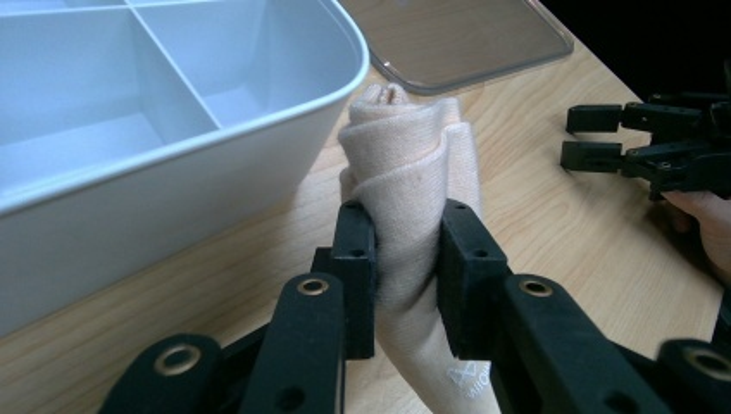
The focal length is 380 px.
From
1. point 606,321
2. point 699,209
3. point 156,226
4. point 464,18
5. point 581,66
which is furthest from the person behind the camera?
point 581,66

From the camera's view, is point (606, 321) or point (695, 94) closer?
point (606, 321)

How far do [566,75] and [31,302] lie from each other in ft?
1.499

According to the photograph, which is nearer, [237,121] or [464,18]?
[237,121]

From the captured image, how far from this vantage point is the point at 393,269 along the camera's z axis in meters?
0.090

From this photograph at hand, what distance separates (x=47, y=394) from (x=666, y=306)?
349 millimetres

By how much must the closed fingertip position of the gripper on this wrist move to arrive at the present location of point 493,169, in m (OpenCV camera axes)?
(0.081, -0.034, 0.151)

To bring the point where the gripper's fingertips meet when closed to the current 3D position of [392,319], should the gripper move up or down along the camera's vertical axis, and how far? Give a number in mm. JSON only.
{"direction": "down", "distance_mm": 20}

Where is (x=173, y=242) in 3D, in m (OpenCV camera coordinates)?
(-0.072, 0.013, 0.139)

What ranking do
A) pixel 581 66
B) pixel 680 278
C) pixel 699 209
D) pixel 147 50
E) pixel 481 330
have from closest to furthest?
pixel 481 330
pixel 147 50
pixel 699 209
pixel 680 278
pixel 581 66

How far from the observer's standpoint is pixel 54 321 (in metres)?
0.127

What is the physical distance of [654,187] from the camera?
0.847 ft

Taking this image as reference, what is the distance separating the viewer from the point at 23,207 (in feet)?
0.237

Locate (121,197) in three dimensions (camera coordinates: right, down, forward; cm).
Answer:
(-6.0, -0.2, 9.1)

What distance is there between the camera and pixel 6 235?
0.249 ft

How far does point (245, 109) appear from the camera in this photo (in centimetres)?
20.1

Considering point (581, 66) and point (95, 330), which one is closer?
point (95, 330)

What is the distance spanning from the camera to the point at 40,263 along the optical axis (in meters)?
0.093

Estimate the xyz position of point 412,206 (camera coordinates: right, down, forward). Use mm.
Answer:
(11, 0, 85)

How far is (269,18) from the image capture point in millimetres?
173

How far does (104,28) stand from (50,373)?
0.119 metres

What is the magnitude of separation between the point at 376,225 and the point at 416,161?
18 millimetres

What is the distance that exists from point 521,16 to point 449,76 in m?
0.205

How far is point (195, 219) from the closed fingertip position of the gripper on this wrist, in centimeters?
7.3

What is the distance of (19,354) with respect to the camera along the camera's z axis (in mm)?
120

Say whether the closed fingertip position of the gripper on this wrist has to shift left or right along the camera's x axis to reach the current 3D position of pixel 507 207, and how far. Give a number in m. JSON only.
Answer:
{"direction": "right", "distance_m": 0.085}
